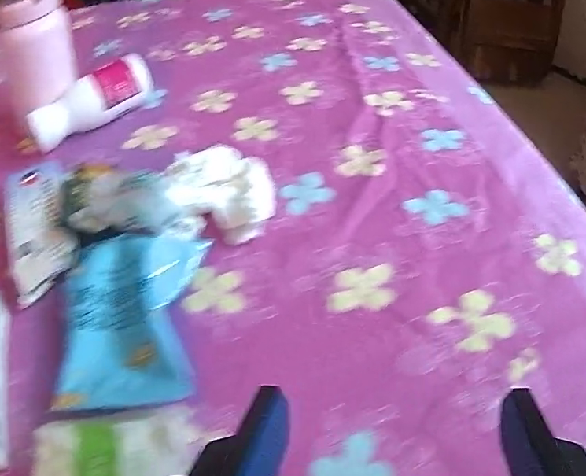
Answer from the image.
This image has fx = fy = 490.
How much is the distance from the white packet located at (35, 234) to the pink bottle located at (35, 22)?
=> About 18.9 centimetres
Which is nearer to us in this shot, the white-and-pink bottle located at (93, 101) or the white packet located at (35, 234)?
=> The white packet
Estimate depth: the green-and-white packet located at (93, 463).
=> About 18.8 centimetres
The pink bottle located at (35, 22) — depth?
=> About 33.7 centimetres
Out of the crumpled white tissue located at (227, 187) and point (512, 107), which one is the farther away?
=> Point (512, 107)
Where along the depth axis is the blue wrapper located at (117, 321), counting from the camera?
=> About 24.8 centimetres
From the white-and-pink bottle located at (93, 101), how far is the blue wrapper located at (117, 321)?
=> About 22.2 centimetres
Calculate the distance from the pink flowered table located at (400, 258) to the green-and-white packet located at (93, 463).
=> About 21.5 centimetres
